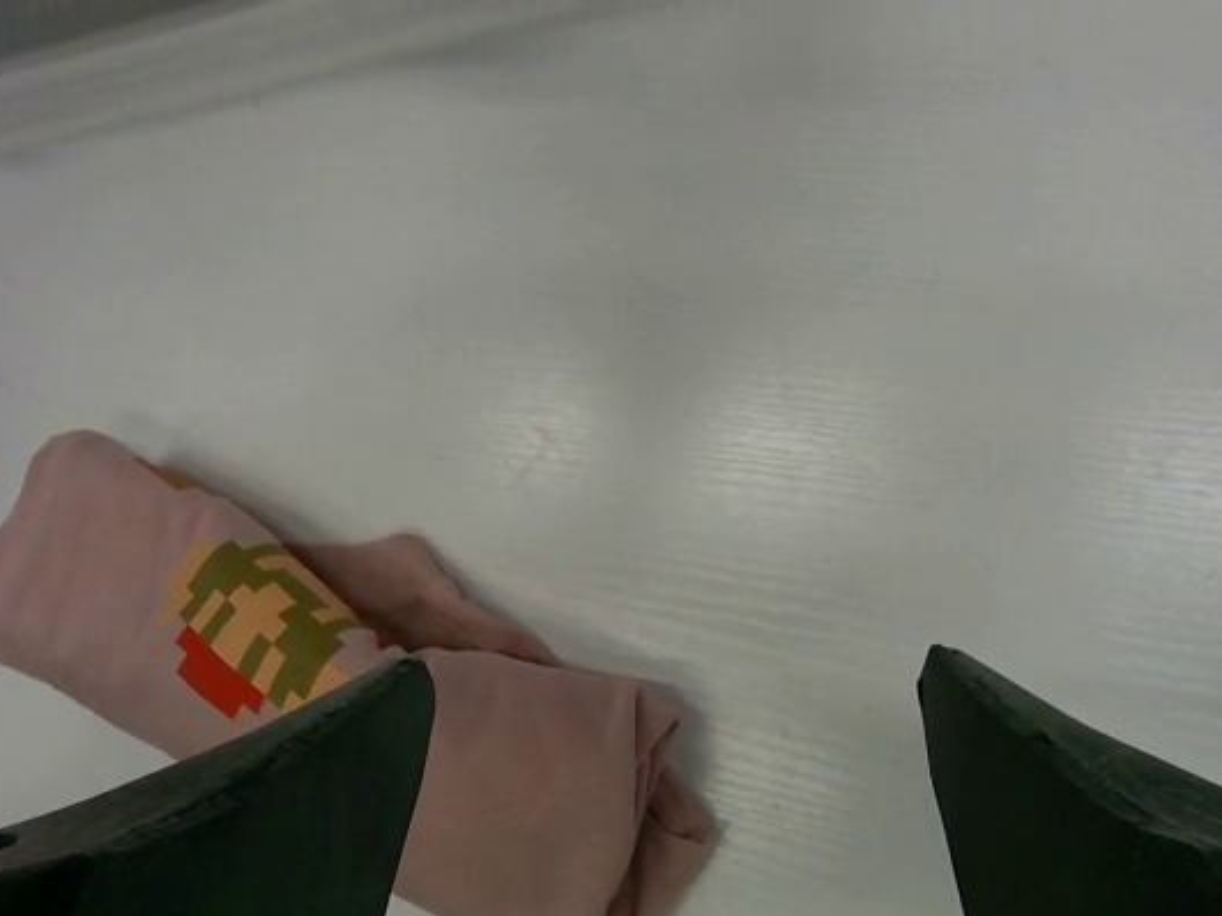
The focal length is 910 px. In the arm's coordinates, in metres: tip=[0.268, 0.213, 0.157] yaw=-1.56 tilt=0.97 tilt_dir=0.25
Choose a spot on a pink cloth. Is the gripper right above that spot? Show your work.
Pink cloth: at (127, 588)
Going straight down, the gripper lands at: (839, 644)
Gap right in the image ≈ -0.231 m
Gap up in the image ≈ 0.020 m
Image right, in the arm's axes = (cos(yaw), sin(yaw)) = (cos(-1.56), sin(-1.56)) = (0.011, -1.000)
Image up, in the arm's axes = (-sin(yaw), cos(yaw)) = (1.000, 0.011)
Move = gap right × image right + gap up × image up = -0.231 × (0.011, -1.000) + 0.020 × (1.000, 0.011) = (0.017, 0.231) m
New position = tip + move = (0.268, 0.213) + (0.017, 0.231) = (0.285, 0.444) m
Distance to move = √(0.017² + 0.231²) = 0.232 m
Lined up (within 0.02 m)? 0.232 ≥ 0.02, so no
